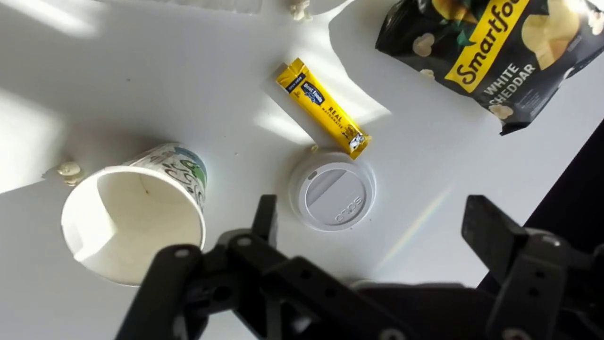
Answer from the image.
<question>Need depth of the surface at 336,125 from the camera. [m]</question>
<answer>About 0.327 metres.</answer>
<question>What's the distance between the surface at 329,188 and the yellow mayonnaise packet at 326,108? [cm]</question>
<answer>About 8.2 centimetres.</answer>
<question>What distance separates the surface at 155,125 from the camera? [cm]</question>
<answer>About 31.8 centimetres.</answer>
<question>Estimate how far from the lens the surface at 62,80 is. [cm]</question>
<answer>About 29.7 centimetres.</answer>
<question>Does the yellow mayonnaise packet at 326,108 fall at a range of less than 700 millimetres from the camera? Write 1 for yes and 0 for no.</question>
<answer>1</answer>
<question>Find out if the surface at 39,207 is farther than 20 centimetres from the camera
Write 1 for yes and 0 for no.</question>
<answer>1</answer>
